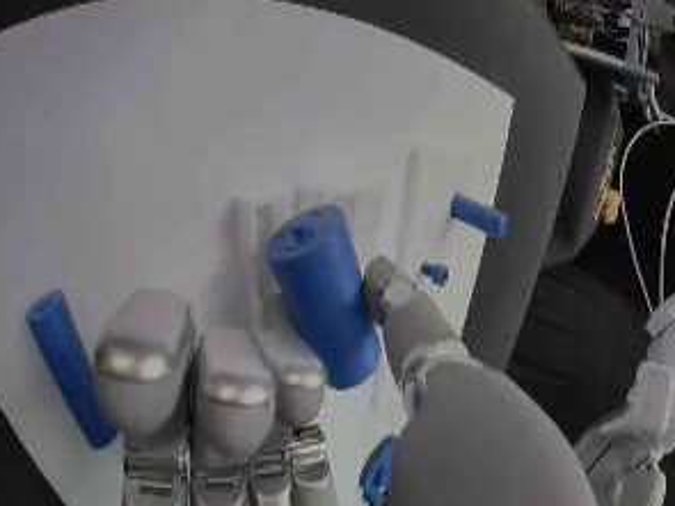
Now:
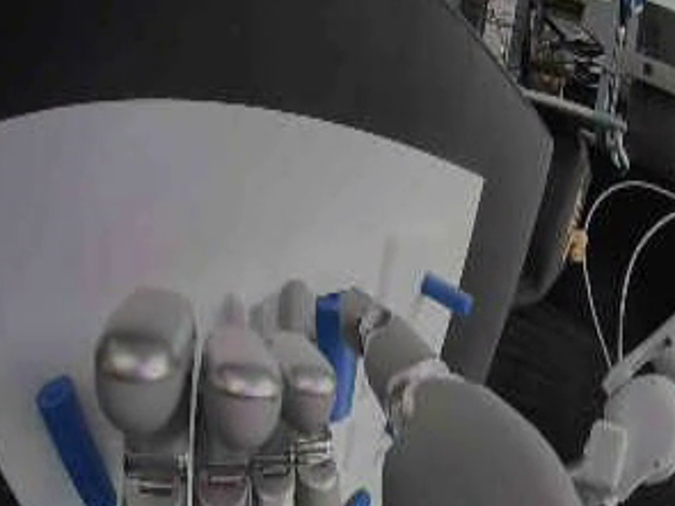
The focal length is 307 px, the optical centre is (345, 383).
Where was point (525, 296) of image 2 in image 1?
[557, 253]
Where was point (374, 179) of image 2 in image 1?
[397, 77]
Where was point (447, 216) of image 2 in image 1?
[477, 134]
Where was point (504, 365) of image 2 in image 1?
[537, 325]
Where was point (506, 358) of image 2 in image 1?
[539, 319]
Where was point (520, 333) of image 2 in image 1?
[552, 294]
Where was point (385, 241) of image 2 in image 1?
[412, 146]
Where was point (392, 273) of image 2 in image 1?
[421, 184]
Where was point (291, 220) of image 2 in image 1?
[310, 107]
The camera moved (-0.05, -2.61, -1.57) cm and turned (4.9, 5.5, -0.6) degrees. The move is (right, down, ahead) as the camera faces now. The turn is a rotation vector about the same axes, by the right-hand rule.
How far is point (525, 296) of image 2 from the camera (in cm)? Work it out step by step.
Same point in image 1: (557, 253)
Lens distortion: too large to triangulate
Depth ≈ 119.0 cm
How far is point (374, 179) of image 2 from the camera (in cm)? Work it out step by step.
Same point in image 1: (397, 77)
Lens distortion: too large to triangulate
Depth ≈ 16.2 cm
